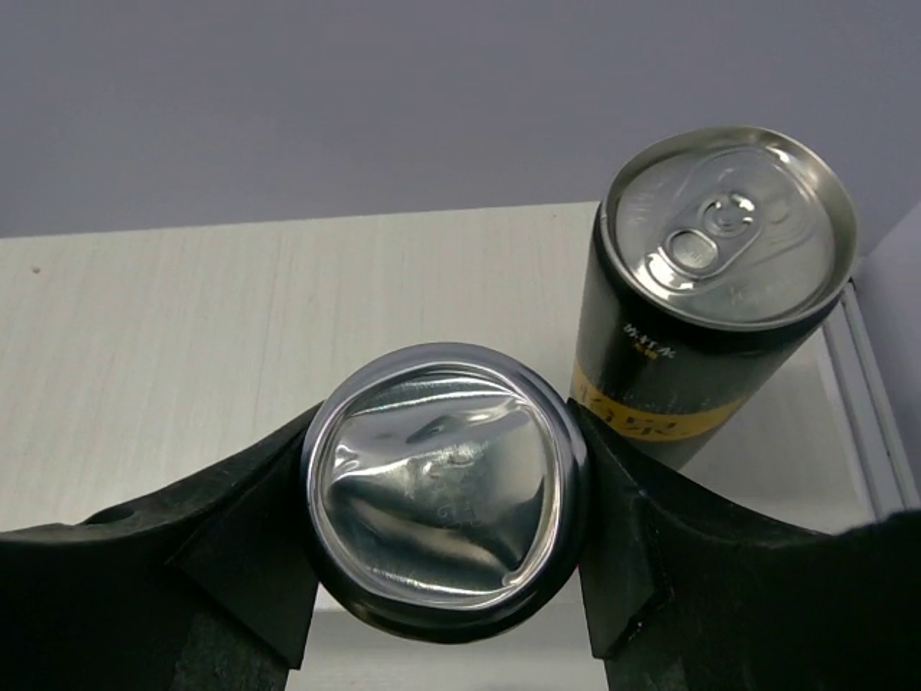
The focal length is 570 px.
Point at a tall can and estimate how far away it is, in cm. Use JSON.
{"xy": [724, 251], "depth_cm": 11.1}
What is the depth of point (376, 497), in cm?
10.7
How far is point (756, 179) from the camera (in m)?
0.115
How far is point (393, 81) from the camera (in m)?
0.469
